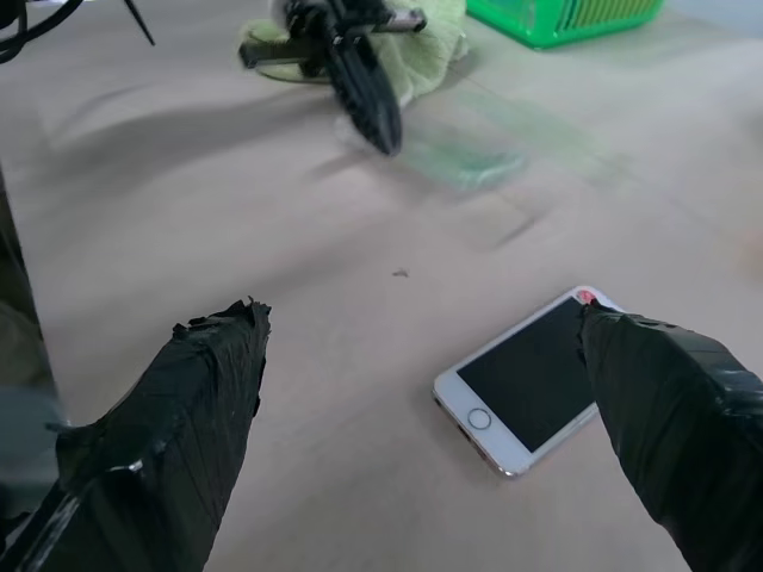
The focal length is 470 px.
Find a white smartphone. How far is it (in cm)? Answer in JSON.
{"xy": [518, 396], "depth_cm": 20.9}
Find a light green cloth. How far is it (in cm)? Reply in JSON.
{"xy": [417, 60], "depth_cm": 39.6}
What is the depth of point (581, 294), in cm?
25.2
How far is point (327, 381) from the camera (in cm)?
21.6
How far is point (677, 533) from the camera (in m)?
0.069
